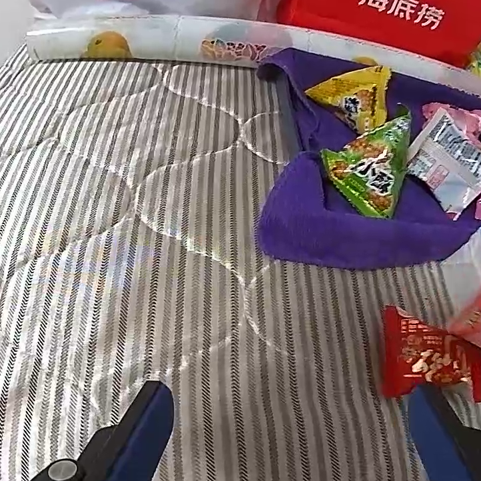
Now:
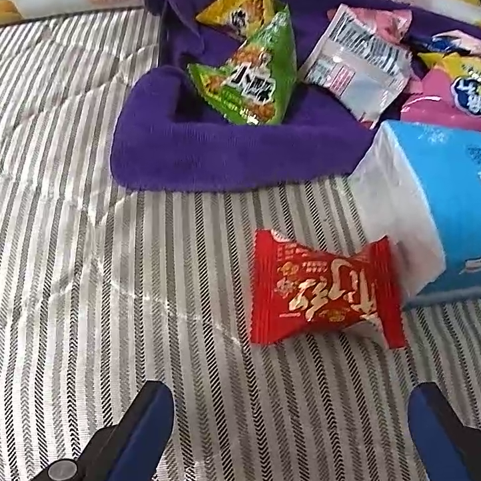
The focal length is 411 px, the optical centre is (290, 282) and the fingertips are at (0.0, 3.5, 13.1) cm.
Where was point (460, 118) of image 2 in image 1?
out of view
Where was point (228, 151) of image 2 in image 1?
[362, 239]
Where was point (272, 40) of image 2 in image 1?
[396, 141]
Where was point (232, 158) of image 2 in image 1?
[364, 244]
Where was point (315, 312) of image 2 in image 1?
[432, 374]
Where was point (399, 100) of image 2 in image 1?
[478, 197]
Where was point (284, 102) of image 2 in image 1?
[396, 194]
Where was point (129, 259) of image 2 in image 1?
[279, 321]
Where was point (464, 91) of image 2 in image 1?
out of view
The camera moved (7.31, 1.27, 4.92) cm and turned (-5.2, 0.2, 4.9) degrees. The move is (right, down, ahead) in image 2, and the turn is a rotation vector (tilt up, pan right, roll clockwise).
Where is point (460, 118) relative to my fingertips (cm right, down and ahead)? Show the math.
Same point in image 1: out of view, so can't triangulate
Depth: about 26.0 cm
Right of the camera: about 12.2 cm
Down from the camera: about -11.8 cm
Offset = (right, down, depth) - fingertips = (12.2, -11.8, 26.0) - (0.0, 3.5, 13.1) = (12.2, -15.3, 12.9) cm
Between the fingers? no
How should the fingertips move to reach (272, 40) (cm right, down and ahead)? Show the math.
Same point in image 1: (396, 141)
Lens distortion: too large to triangulate
Depth: about 20.9 cm
Right of the camera: about -1.0 cm
Down from the camera: about -14.1 cm
Offset = (right, down, depth) - fingertips = (-1.0, -14.1, 20.9) - (0.0, 3.5, 13.1) = (-1.0, -17.6, 7.8) cm
Between the fingers? no
